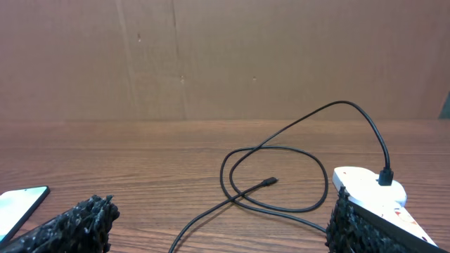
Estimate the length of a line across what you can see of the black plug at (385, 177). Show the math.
True size ≈ 2.2 cm
Edges: (384, 185), (387, 168)
Size in pixels = √((387 - 384)² + (185 - 168)²) = 17 px
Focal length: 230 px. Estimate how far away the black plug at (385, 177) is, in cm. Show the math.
Distance = focal length × true size / size in pixels = 230 × 2.2 / 17 = 29.8 cm
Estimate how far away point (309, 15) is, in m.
0.52
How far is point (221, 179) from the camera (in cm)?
39.8
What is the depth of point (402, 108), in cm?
58.0
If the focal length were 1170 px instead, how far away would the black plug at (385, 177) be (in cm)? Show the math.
Distance = focal length × true size / size in pixels = 1170 × 2.2 / 17 = 151.4 cm
